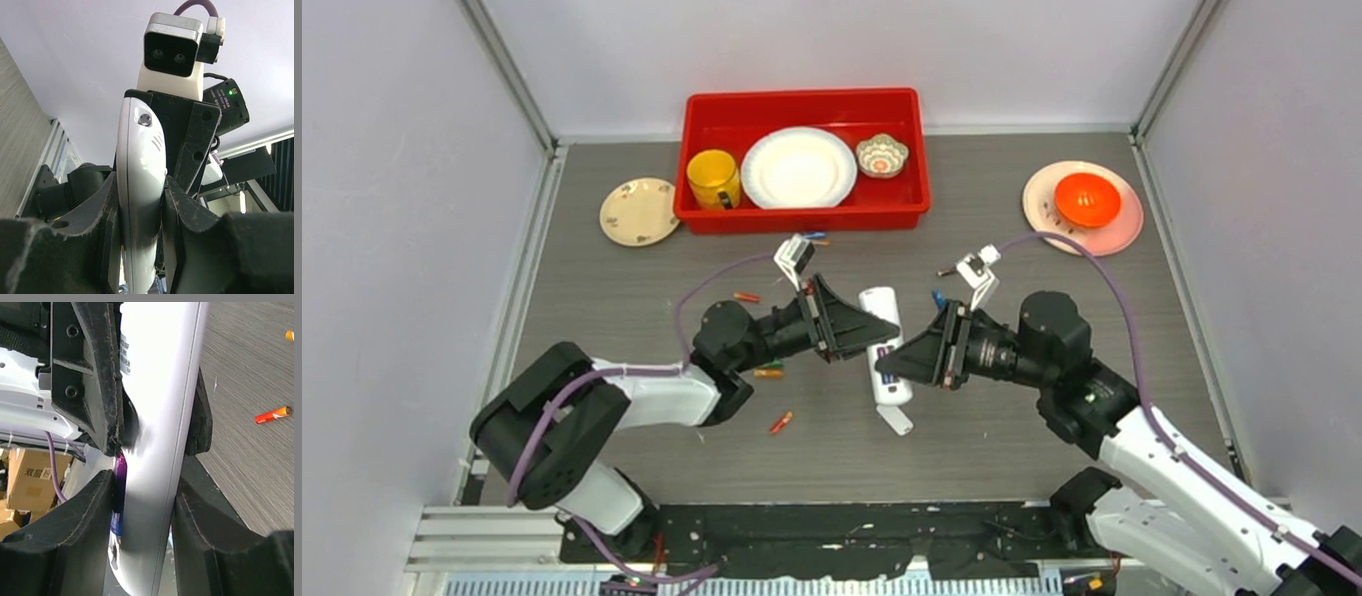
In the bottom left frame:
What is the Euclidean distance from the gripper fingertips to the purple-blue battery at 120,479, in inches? approximately 1 inch
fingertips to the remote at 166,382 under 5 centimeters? nope
